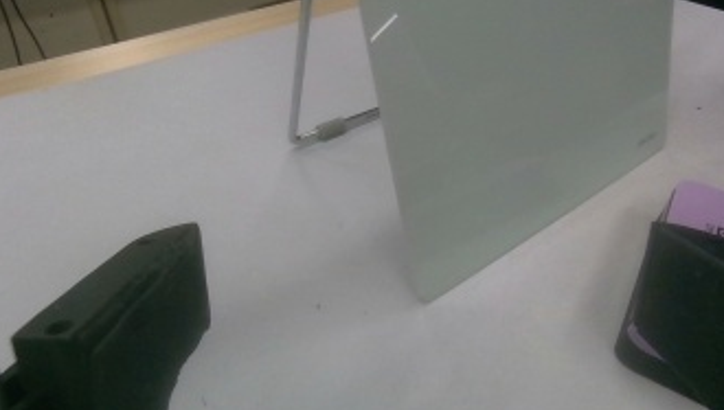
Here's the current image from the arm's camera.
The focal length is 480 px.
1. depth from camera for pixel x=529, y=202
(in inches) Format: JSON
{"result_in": 9.5}
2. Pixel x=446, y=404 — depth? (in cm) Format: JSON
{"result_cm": 18.2}
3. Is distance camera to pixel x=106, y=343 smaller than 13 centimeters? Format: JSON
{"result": true}
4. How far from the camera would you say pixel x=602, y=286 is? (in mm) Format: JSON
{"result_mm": 226}
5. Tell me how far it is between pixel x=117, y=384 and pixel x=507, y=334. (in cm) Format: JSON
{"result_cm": 17.5}
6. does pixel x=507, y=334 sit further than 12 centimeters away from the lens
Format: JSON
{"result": true}
